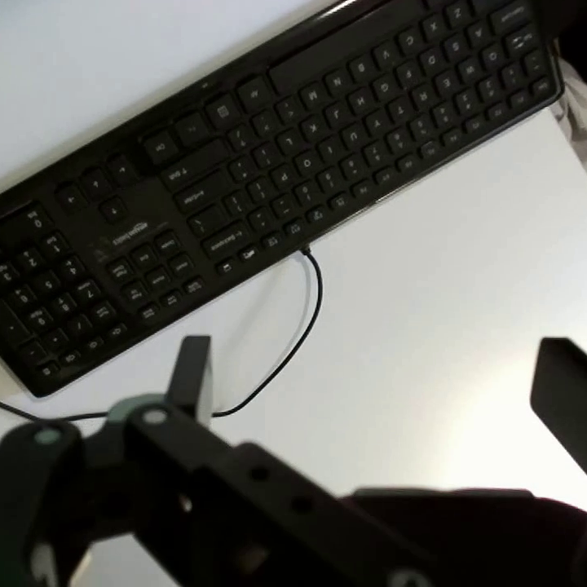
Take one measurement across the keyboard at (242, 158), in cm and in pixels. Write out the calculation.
True size ≈ 13.5 cm
Edges: (198, 82), (295, 250)
Apparent size = √((295 - 198)² + (250 - 82)²) = 194 px
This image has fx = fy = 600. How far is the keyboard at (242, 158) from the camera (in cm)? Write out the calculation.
Depth = focal length · true size / apparent size = 600 · 13.5 / 194 = 41.8 cm
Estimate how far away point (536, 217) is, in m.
0.509
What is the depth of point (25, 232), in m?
0.391
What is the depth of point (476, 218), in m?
0.495
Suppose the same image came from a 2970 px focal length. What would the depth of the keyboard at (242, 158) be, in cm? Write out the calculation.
Depth = focal length · true size / apparent size = 2970 · 13.5 / 194 = 206.7 cm
